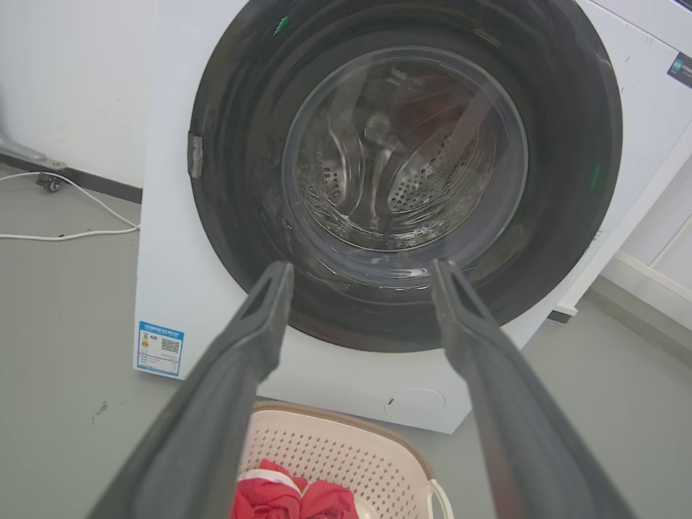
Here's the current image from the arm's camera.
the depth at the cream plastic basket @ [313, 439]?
53.5 centimeters
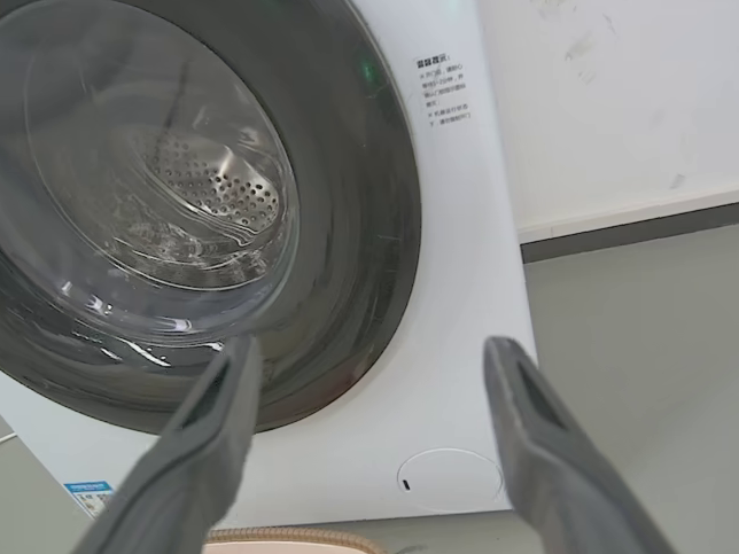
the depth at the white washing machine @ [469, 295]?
48.0 centimeters
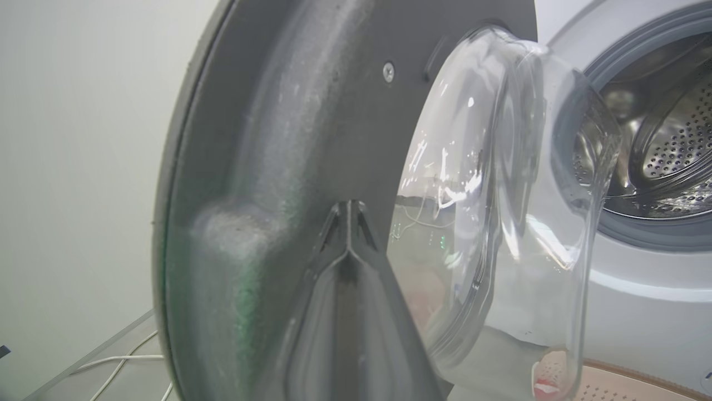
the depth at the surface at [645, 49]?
32.7 centimeters
